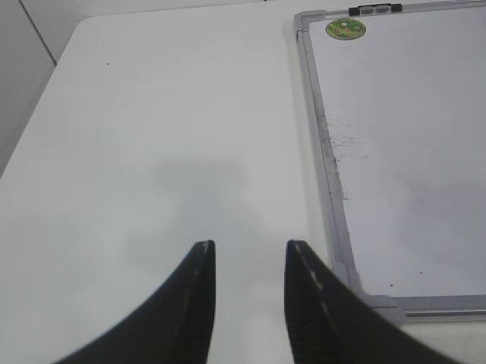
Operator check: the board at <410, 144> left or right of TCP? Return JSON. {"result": "right"}
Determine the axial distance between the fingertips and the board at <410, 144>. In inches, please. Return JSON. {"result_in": 11.3}
